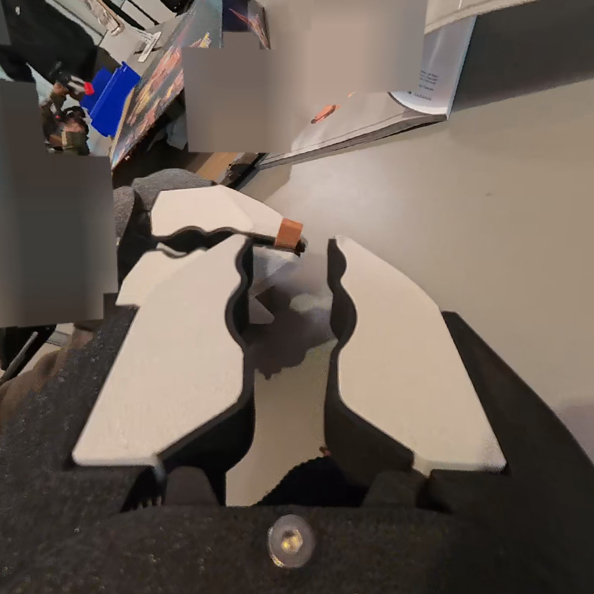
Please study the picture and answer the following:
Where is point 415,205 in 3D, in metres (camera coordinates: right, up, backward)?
(0.067, 0.054, -0.223)

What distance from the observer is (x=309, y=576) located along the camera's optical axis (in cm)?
5.0

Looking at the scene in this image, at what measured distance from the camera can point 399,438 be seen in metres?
0.069

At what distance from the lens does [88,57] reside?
1949 mm

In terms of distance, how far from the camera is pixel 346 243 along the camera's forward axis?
0.396 feet

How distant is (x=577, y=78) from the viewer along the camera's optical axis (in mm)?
180

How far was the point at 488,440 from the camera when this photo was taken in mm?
69

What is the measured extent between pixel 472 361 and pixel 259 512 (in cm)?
5.3

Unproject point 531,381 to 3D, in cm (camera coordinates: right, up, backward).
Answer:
(8.9, -3.1, -15.5)

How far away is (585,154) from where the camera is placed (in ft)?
0.547

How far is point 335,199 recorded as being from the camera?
0.276 metres

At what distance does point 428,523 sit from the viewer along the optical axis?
0.180ft

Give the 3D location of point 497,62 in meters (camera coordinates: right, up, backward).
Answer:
(0.114, 0.136, -0.216)
